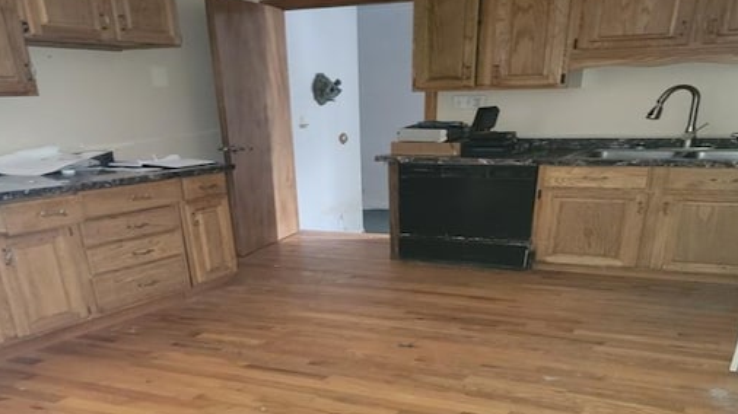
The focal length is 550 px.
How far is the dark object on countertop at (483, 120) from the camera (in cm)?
378.3
